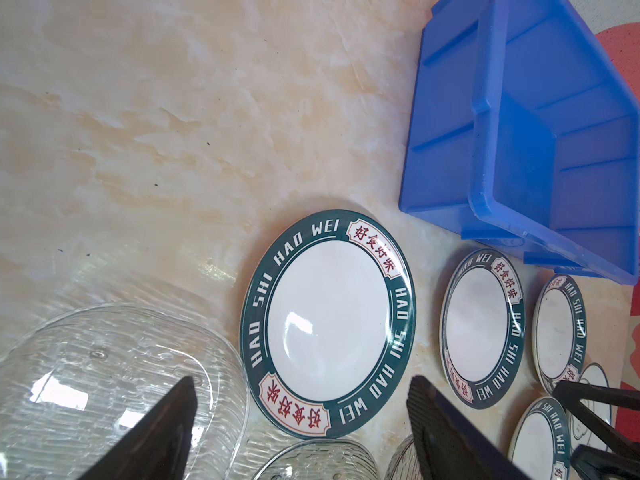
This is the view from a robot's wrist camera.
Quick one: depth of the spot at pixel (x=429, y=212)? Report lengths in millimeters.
265 mm
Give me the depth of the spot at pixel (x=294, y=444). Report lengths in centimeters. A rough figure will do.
23 cm
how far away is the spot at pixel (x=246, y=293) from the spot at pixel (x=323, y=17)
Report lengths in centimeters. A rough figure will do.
25 cm
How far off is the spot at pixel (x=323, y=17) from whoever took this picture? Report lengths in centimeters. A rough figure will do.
25 cm
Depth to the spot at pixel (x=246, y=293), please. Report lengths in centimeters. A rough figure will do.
19 cm
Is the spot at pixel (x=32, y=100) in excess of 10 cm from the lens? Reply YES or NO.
YES
